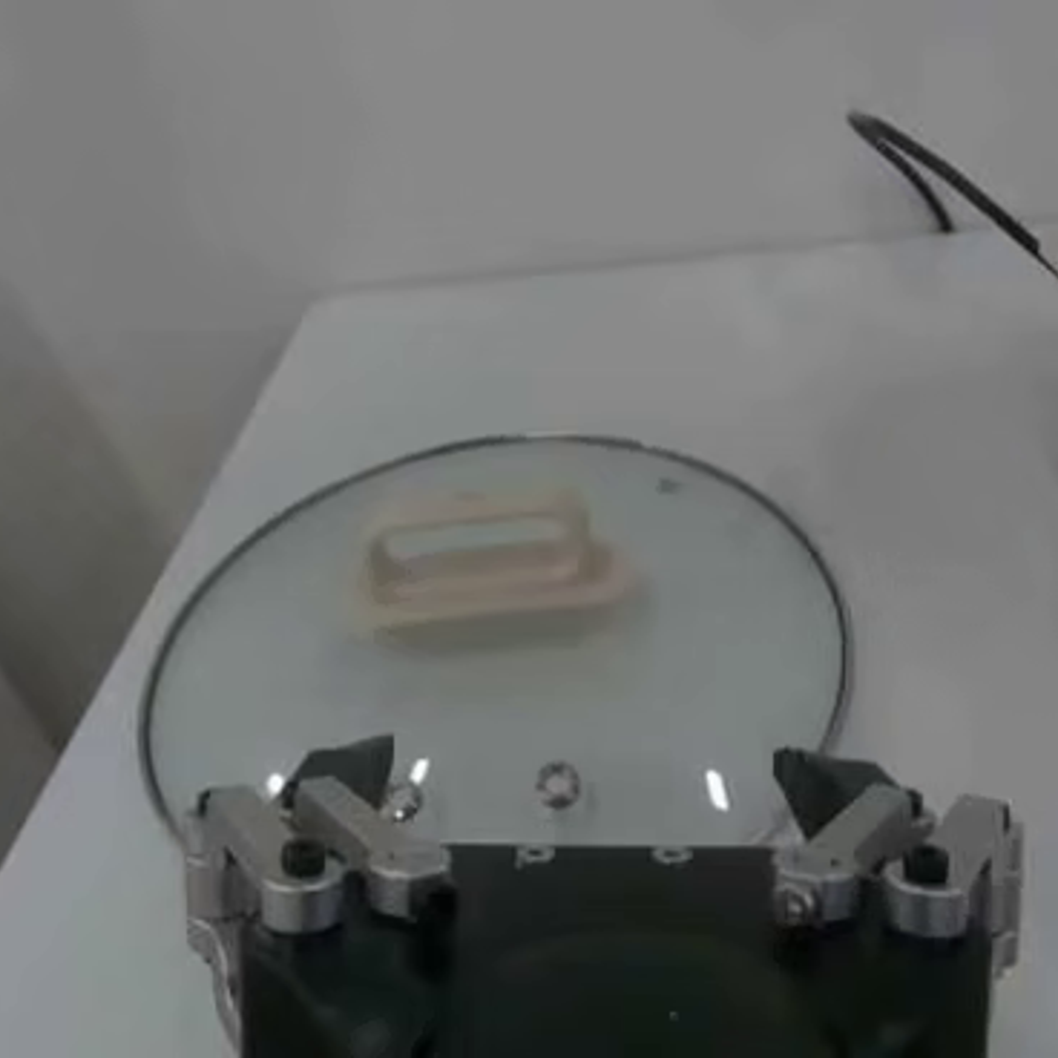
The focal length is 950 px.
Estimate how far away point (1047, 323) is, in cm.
54.5
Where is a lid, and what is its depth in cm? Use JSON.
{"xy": [541, 605], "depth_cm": 35.7}
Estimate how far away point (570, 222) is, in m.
0.659
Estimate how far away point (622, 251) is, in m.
0.672
